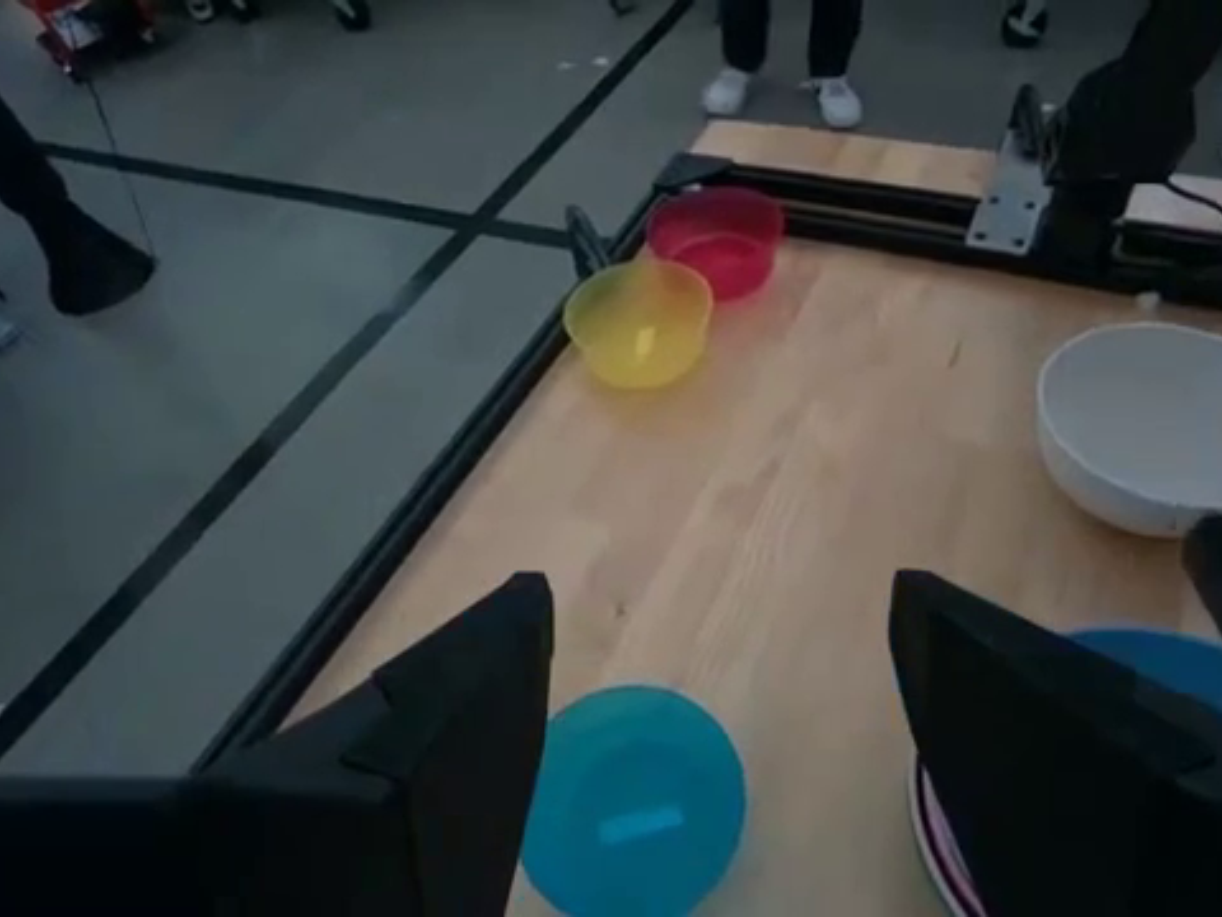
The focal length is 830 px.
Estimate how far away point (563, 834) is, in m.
0.428
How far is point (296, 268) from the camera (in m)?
2.150
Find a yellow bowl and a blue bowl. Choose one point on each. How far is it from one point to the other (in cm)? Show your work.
Yellow bowl: pixel (637, 309), depth ≈ 71.3 cm
Blue bowl: pixel (637, 793), depth ≈ 45.1 cm
Offset across the image ≈ 31.5 cm
Depth offset = 71.3 - 45.1 = 26.2 cm
Straight-line distance = sqrt(offset across the image^2 + depth offset^2) = sqrt(31.5^2 + 26.2^2) = 41.0 cm
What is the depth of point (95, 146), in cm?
275.0
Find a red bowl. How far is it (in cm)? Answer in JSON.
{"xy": [716, 225], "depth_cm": 77.0}
